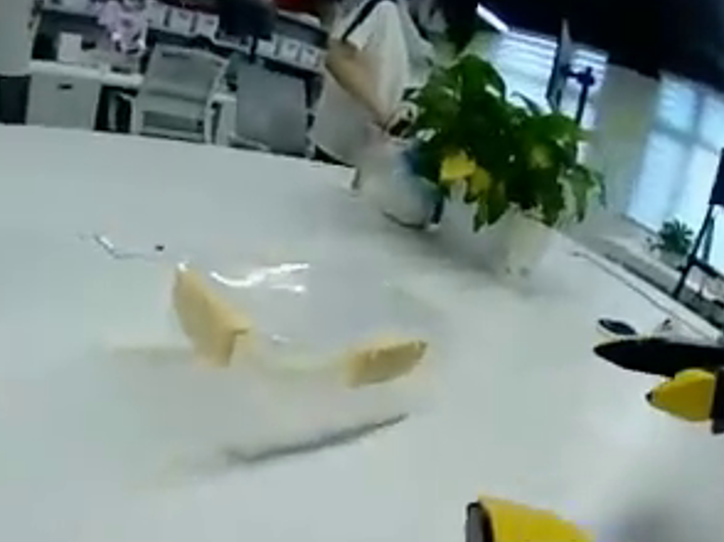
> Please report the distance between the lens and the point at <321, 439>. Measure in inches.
12.1
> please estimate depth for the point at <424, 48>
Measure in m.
1.657
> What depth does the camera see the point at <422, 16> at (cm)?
161.9
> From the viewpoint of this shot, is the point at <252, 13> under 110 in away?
no
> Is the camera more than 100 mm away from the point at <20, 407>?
yes
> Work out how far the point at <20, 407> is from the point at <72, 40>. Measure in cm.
548.8
